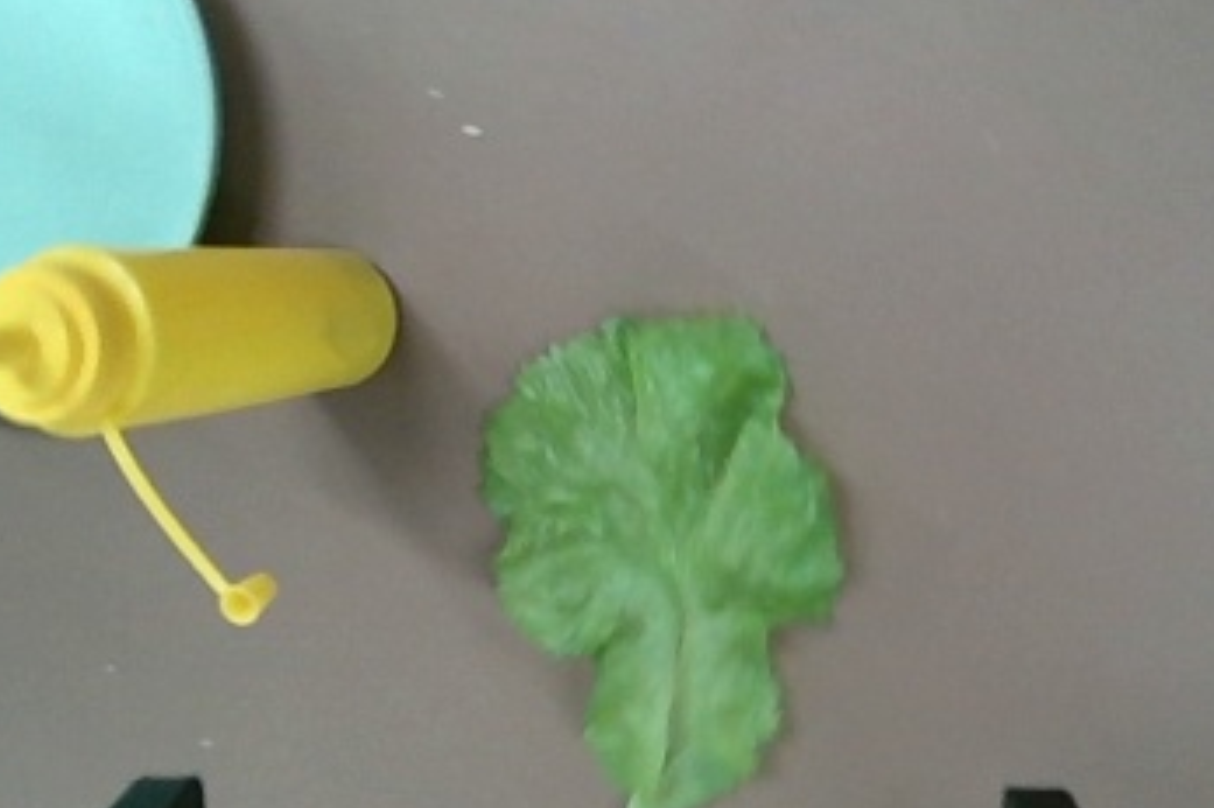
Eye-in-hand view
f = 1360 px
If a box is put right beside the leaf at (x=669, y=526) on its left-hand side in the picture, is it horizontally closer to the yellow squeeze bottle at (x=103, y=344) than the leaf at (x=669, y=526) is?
yes
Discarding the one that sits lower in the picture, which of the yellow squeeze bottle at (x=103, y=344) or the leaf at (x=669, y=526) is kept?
the yellow squeeze bottle
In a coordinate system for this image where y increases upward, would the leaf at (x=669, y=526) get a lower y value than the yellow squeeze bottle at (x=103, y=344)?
yes
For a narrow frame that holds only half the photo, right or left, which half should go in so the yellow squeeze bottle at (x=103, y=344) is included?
left
